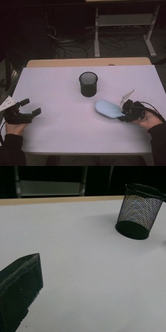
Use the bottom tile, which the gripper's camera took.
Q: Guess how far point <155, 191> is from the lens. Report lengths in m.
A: Around 0.310 m.
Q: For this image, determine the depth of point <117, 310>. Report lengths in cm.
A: Estimated at 17.9 cm.
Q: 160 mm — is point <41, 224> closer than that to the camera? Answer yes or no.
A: no
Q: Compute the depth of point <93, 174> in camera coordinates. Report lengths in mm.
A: It's 1856 mm away.
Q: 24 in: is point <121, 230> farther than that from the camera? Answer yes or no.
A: no
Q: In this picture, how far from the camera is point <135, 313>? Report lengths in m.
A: Roughly 0.177 m from the viewpoint.
